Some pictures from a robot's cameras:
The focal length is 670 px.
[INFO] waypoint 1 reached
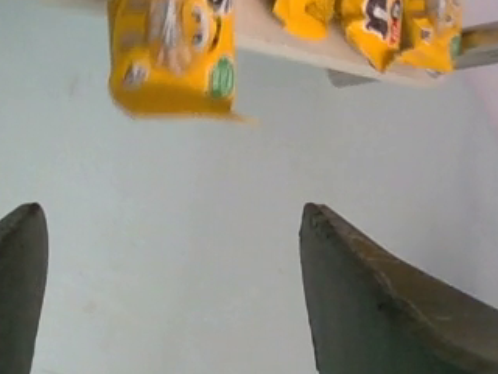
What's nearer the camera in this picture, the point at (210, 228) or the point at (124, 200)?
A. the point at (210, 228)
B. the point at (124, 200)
B

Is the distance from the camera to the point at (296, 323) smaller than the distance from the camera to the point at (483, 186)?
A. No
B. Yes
B

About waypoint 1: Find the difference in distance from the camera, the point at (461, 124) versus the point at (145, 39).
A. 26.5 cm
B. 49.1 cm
B

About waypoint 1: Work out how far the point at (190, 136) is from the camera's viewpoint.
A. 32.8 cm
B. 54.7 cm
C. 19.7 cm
A

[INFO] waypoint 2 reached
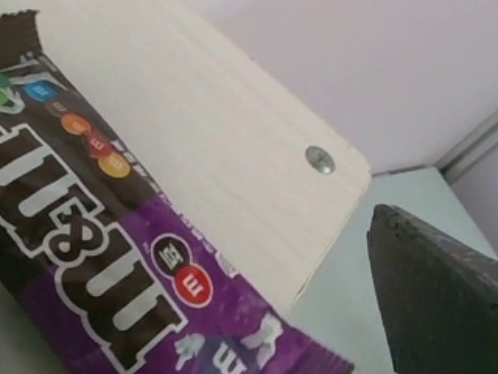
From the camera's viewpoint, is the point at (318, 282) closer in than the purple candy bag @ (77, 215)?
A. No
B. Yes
A

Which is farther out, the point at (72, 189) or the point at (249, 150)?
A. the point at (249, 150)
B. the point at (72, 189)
A

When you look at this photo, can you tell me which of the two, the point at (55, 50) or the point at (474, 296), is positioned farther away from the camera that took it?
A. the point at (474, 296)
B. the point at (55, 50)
B

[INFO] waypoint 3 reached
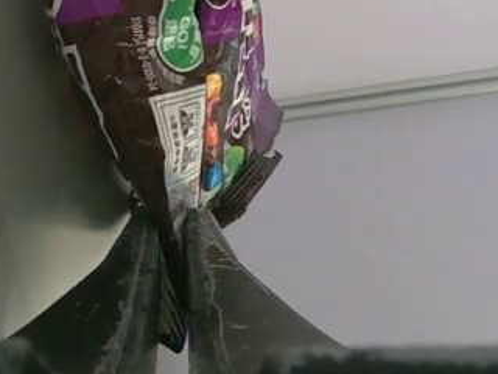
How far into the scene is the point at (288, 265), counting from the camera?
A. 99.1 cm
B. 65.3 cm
A

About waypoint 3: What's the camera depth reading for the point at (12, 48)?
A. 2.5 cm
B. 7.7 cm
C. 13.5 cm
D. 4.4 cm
C

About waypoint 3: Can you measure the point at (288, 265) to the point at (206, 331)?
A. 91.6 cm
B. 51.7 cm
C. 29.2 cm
A

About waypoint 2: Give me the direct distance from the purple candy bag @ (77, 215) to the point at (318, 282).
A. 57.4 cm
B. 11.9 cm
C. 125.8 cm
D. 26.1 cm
A

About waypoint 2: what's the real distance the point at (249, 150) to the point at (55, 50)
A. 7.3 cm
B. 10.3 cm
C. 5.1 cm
A

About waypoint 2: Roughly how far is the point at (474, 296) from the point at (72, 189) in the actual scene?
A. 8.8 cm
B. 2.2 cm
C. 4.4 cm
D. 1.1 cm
A

